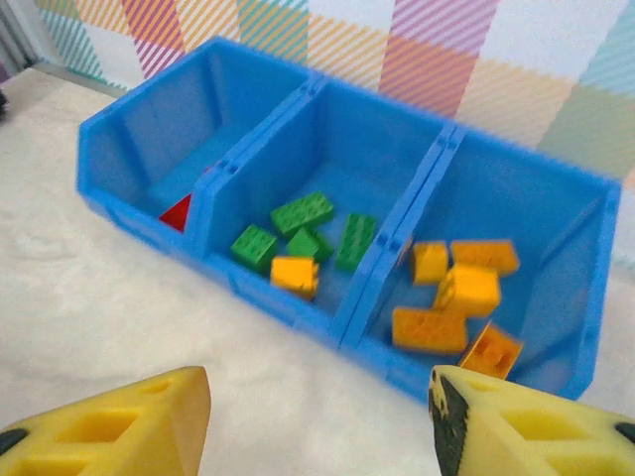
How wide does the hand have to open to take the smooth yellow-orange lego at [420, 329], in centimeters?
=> I'd estimate 3.6 cm.
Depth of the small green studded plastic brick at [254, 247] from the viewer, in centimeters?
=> Roughly 37.1 cm.
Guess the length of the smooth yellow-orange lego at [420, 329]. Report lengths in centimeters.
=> Approximately 6.5 cm.
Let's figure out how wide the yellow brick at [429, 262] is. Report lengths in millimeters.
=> That'd be about 35 mm.
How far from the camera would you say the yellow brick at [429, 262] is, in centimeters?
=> Depth: 38.5 cm.
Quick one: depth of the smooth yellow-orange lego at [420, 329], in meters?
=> Close to 0.347 m.
